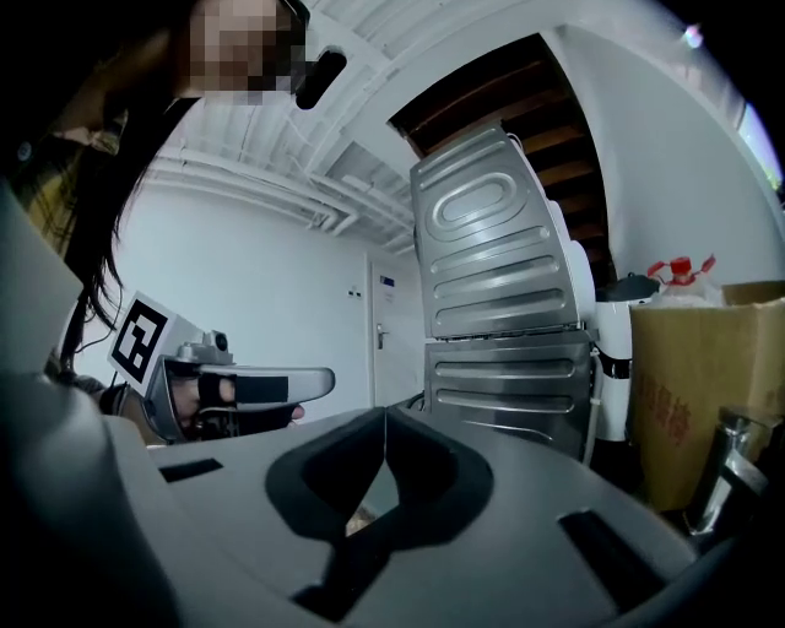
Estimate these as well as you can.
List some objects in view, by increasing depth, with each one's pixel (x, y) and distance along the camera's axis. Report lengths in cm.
silver metal appliance: [509, 303], 46.1 cm
white door: [396, 319], 262.2 cm

